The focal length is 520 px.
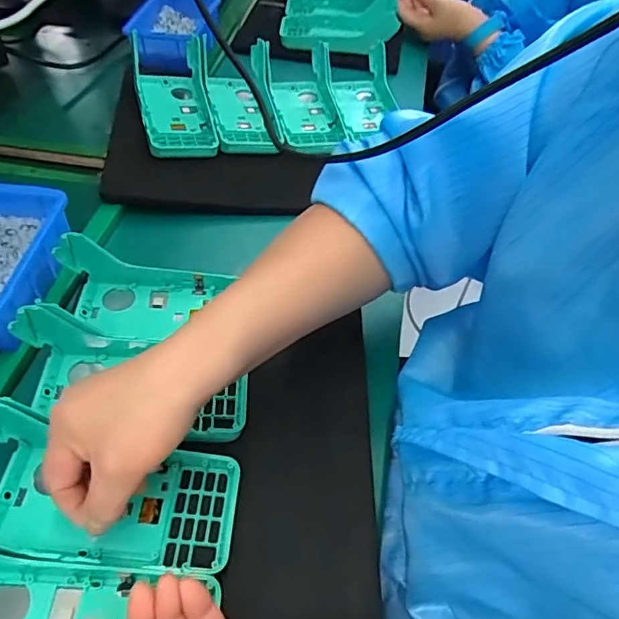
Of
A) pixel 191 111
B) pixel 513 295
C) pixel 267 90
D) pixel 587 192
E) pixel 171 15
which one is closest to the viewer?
pixel 587 192

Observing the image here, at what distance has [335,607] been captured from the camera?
0.33m

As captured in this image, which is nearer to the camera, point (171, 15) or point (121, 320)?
point (121, 320)

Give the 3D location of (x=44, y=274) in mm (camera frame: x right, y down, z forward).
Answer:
(-221, -29, 422)

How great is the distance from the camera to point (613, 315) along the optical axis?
0.764 ft

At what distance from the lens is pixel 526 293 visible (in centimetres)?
27.4

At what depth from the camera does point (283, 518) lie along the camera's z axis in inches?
14.07

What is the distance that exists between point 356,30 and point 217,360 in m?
0.66

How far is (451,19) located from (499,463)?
79.6cm

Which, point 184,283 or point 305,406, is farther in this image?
point 184,283

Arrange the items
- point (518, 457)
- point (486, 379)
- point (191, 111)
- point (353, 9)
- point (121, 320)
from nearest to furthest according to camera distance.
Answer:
point (518, 457)
point (486, 379)
point (121, 320)
point (191, 111)
point (353, 9)

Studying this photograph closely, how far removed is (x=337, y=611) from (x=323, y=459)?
0.10 m

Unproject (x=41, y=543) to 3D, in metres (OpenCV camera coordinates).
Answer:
(-0.165, 0.143, 0.309)

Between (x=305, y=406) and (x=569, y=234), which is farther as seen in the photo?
(x=305, y=406)

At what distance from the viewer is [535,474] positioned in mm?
182

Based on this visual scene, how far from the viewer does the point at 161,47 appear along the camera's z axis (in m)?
0.66

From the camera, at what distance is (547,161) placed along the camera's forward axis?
257 millimetres

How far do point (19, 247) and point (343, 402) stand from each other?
31.0cm

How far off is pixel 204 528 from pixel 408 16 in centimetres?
76.2

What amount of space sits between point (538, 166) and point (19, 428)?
0.35 metres

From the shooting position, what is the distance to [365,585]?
1.110 feet

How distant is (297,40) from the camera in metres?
0.76

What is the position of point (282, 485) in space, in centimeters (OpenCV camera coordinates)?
(-2.0, 12.6, 36.7)
